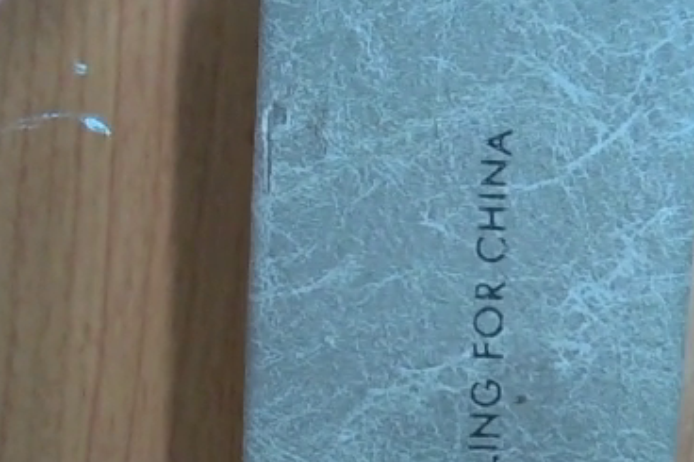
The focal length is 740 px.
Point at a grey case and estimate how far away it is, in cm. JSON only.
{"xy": [485, 46], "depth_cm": 10.2}
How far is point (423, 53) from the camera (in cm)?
10.1
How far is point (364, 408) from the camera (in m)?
0.106
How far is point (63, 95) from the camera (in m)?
0.130
